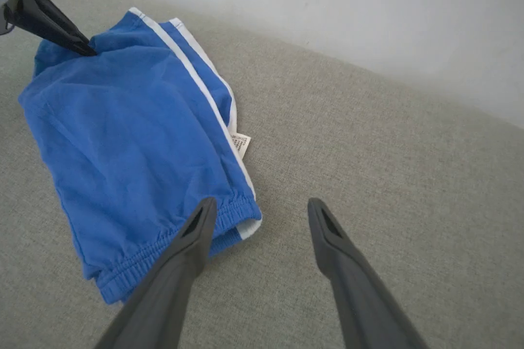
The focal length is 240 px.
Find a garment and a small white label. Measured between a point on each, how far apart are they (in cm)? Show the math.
Garment: pixel (129, 108), depth ≈ 21.0 cm
Small white label: pixel (241, 139), depth ≈ 23.2 cm
Offset in the image plane ≈ 10.1 cm
Depth offset = 23.2 − 21.0 = 2.2 cm
Distance = √(offset in the image plane² + depth offset²) = √(10.1² + 2.2²) = 10.3 cm
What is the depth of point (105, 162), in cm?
18.7
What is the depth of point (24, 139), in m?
0.220
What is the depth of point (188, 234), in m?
0.086
